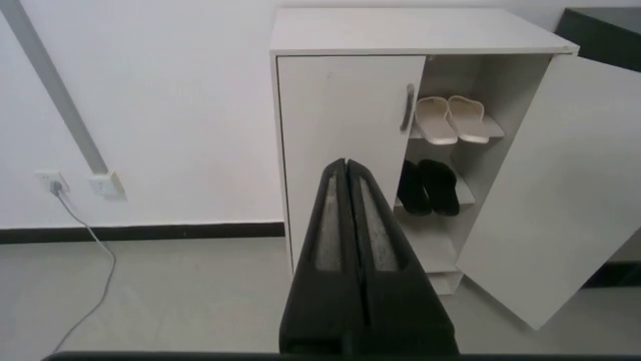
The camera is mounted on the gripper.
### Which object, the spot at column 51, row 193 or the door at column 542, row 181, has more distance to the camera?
The spot at column 51, row 193, I'd say.

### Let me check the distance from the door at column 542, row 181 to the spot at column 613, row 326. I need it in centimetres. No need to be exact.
Approximately 74 centimetres.

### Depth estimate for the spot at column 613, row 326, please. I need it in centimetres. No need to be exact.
About 105 centimetres.

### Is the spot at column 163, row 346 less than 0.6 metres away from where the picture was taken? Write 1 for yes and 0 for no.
0

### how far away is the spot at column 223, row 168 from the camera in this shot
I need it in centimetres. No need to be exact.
About 107 centimetres.

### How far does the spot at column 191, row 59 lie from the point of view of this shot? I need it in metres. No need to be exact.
Around 0.84 metres.

